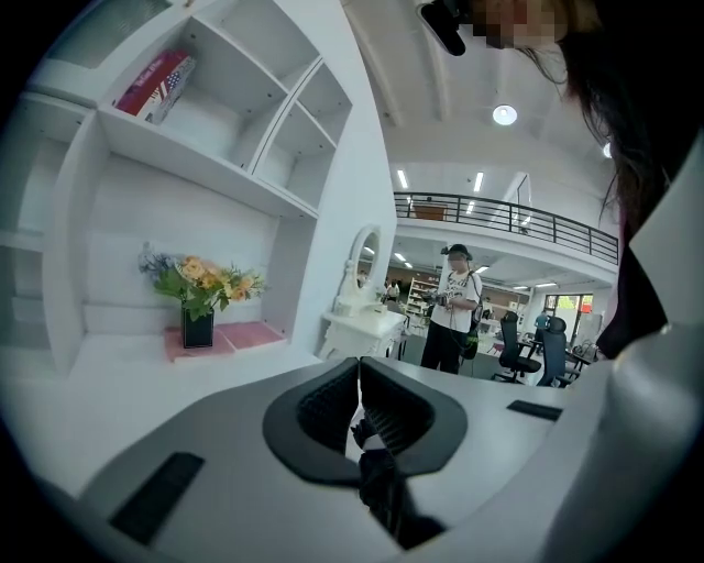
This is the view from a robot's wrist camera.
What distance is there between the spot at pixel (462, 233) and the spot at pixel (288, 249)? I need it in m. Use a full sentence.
The distance separating the spot at pixel (462, 233) and the spot at pixel (288, 249) is roughly 3.93 m.
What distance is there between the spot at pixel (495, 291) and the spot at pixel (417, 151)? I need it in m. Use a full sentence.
The distance separating the spot at pixel (495, 291) and the spot at pixel (417, 151) is roughly 5.29 m.
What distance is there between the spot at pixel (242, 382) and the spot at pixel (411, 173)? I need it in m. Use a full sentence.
The distance separating the spot at pixel (242, 382) and the spot at pixel (411, 173) is roughly 5.71 m.
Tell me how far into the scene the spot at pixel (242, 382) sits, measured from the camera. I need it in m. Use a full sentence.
The spot at pixel (242, 382) has a depth from the camera of 0.33 m.
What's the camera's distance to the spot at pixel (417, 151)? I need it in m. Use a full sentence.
The picture puts the spot at pixel (417, 151) at a depth of 3.77 m.
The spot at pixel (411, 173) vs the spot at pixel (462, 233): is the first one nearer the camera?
no
